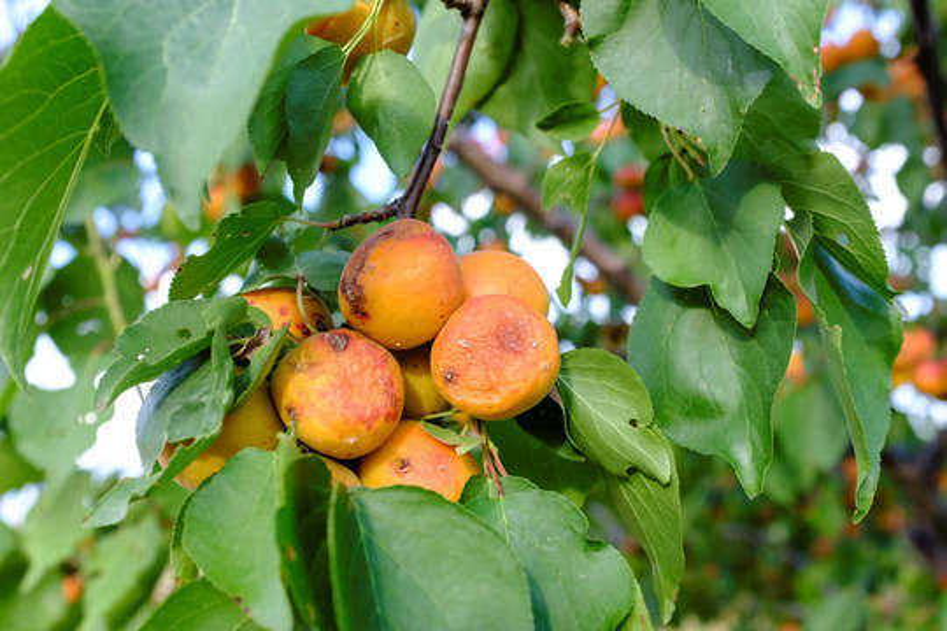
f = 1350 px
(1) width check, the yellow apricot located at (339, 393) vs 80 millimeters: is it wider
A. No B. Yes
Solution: A
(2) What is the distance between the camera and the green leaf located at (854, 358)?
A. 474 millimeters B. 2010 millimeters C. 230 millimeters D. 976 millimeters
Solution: A
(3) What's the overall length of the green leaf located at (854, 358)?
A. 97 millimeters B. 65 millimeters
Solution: A
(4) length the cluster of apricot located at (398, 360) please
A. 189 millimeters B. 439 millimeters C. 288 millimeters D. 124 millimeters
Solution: D
